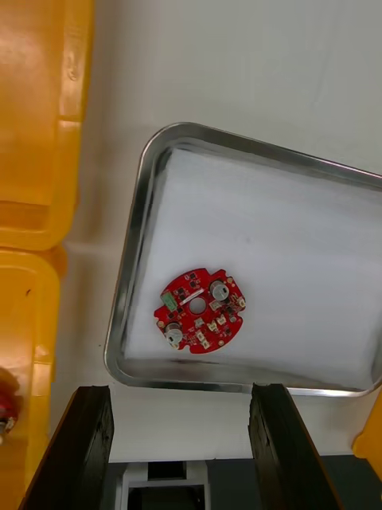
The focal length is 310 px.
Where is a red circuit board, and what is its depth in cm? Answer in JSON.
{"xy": [179, 317], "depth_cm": 32.5}
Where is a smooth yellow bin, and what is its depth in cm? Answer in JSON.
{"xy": [44, 59], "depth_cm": 24.7}
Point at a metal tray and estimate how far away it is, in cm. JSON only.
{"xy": [155, 156], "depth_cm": 26.2}
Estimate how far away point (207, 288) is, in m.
0.325
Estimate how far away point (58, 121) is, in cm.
20.4
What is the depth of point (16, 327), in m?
0.308
